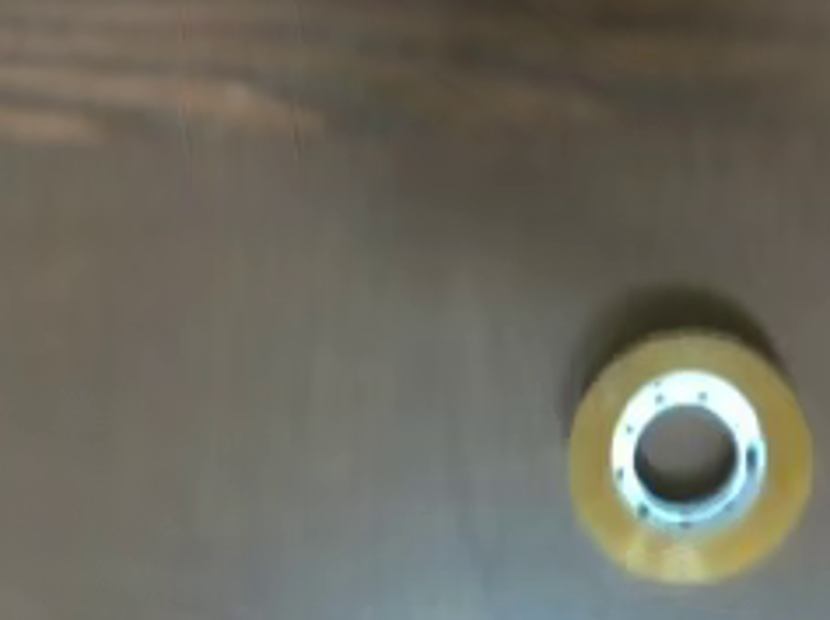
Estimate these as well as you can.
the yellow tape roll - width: 5.3 centimeters
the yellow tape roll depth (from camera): 25.9 centimeters
